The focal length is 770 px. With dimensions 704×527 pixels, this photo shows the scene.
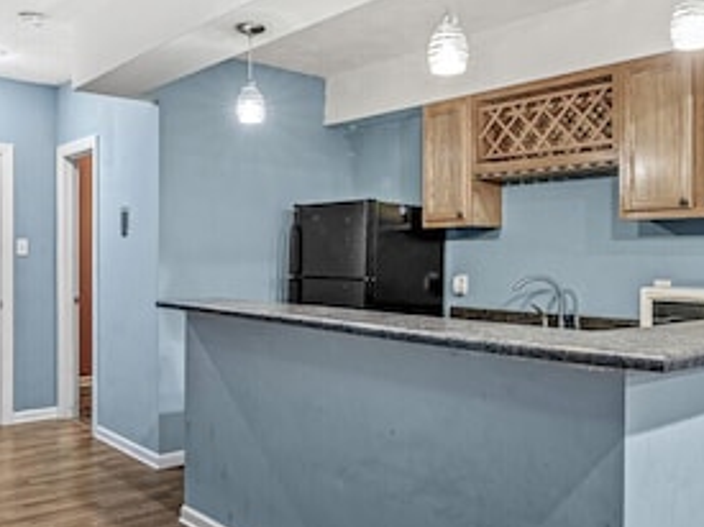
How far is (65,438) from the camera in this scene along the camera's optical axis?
531 centimetres

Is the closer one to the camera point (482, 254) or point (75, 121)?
point (482, 254)

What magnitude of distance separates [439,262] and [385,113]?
1.00 meters

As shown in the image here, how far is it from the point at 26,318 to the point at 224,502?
3163 mm

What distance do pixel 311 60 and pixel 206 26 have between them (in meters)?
1.60

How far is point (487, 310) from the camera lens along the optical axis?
4.63m

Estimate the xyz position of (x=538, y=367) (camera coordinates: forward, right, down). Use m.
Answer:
(2.07, 0.50, 0.28)

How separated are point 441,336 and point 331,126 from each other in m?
3.40

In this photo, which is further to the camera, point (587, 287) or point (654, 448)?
point (587, 287)

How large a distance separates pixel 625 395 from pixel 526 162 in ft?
7.90

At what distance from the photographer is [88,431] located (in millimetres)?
5533

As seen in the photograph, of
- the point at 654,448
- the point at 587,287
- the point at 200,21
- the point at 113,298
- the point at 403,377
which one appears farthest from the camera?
the point at 113,298

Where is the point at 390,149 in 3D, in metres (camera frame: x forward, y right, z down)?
(5.21, 0.26, -0.77)

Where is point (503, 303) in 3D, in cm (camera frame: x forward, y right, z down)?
(457, 90, 24)

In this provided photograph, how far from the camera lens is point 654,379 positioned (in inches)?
76.3

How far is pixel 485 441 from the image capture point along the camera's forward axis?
7.29 ft

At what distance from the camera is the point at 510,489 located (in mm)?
2147

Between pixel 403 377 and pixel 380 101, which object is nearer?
pixel 403 377

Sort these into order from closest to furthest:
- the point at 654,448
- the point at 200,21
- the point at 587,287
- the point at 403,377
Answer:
the point at 654,448, the point at 403,377, the point at 200,21, the point at 587,287

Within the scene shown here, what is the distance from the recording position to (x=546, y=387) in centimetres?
205

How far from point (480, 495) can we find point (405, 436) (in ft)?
1.09

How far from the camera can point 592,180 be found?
13.4ft

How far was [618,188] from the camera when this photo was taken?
12.6ft
